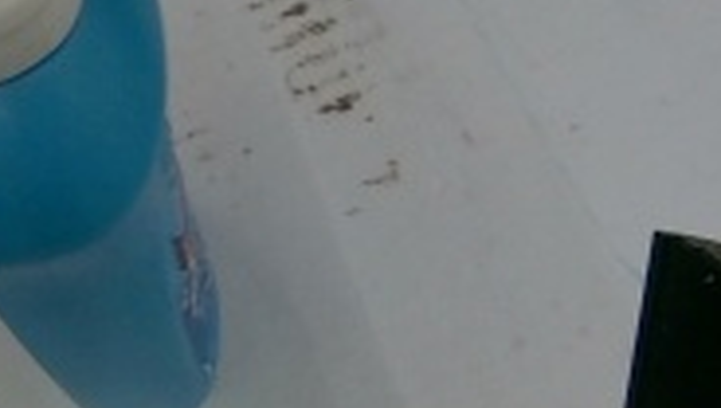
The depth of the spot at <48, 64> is 12.4 cm.
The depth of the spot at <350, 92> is 32.4 cm.
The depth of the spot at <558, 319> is 29.5 cm.
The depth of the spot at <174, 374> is 22.6 cm.
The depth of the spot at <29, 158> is 12.8 cm.
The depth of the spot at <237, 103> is 31.7 cm.
